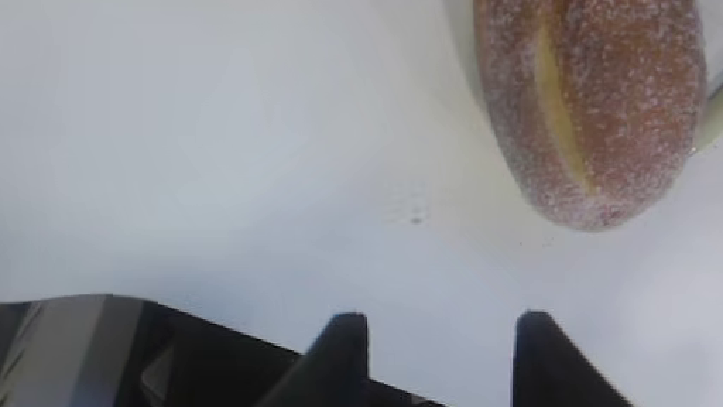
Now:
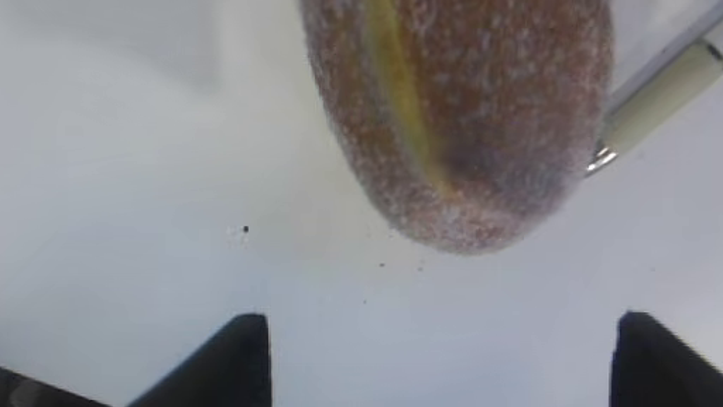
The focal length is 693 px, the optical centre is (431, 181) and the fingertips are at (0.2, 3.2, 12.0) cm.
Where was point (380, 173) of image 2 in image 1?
[546, 178]
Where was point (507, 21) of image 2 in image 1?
[639, 72]
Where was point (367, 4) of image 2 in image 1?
[538, 64]
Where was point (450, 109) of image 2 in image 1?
[598, 133]
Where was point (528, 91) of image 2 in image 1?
[652, 117]
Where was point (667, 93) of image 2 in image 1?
out of view
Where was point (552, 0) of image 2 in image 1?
[669, 55]
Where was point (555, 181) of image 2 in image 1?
[666, 176]
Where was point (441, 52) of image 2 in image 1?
[593, 95]
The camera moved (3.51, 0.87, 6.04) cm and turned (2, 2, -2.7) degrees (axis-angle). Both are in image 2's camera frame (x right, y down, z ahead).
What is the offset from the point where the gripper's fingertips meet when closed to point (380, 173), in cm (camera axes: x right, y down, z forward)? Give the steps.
Match in image 1: (546, 178)
Lens distortion: small
Corrected for the turn = (546, 178) rotated by (-2, -2, 2.7) degrees = (521, 207)
Shift in x = 521 - 380 = 141 px
Pixels from centre = 521 - 431 = 90 px
Depth = (focal length * move right - pixels from centre * move ahead) / shift = (693 * 3.51 - 90 * 6.04) / 141 = (2432.43 - 543.6) / 141 = 1888.83 / 141 = 13.4 cm
Right of the camera = (x - centre x) * depth / focal length = (380 - 431) * 13.4 / 693 = -1.0 cm
Down from the camera = (y - centre y) * depth / focal length = (173 - 181) * 13.4 / 693 = -0.2 cm
Offset = (right, down, depth) - fingertips = (-1.0, -0.2, 13.4) - (0.2, 3.2, 12.0) = (-1.2, -3.4, 1.4) cm
Between the fingers? no
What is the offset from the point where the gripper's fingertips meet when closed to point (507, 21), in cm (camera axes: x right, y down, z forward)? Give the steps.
Match in image 1: (639, 72)
Lens distortion: small
Corrected for the turn = (639, 72) rotated by (-2, -2, 2.7) degrees = (616, 107)
Shift in x = 616 - 507 = 109 px
Pixels from centre = 616 - 431 = 185 px
Depth = (focal length * move right - pixels from centre * move ahead) / shift = (693 * 3.51 - 185 * 6.04) / 109 = (2432.43 - 1117.4) / 109 = 1315.03 / 109 = 12.1 cm
Right of the camera = (x - centre x) * depth / focal length = (507 - 431) * 12.1 / 693 = 1.3 cm
Down from the camera = (y - centre y) * depth / focal length = (21 - 181) * 12.1 / 693 = -2.8 cm
Offset = (right, down, depth) - fingertips = (1.3, -2.8, 12.1) - (0.2, 3.2, 12.0) = (1.1, -6.0, 0.1) cm
Between the fingers? no
